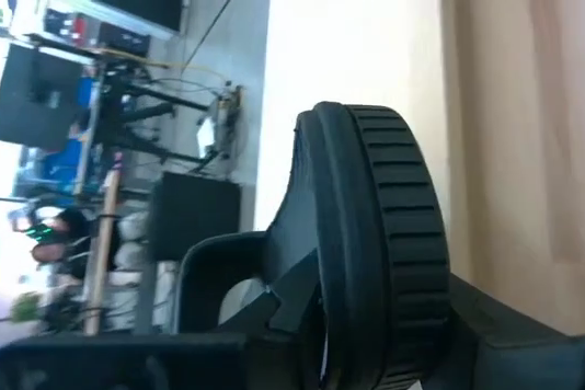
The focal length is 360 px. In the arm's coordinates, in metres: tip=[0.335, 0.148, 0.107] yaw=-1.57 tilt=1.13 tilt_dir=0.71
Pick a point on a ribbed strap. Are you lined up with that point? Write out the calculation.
Ribbed strap: at (399, 219)
Where the gripper would land if lowered straight down: (533, 292)
Offset right in the picture ≈ 0.035 m, after correcting for the viewing angle (in raw pixels, the point is left of the landing spot)
Offset up in the picture ≈ -0.001 m
Picture right, in the arm's axes = (cos(yaw), sin(yaw)) = (cos(-1.57), sin(-1.57)) = (0.001, -1.000)
Picture up, in the arm's axes = (-sin(yaw), cos(yaw)) = (1.000, 0.001)
Move = offset right * picture right + offset up * picture up = 0.035 * (0.001, -1.000) + (-0.001) * (1.000, 0.001) = (-0.001, -0.035) m
New position = tip + move = (0.335, 0.148) + (-0.001, -0.035) = (0.334, 0.113) m
Distance to move = sqrt((-0.001)^2 + (-0.035)^2) = 0.035 m
Lined up (within 0.02 m)? 0.035 >= 0.02, so no
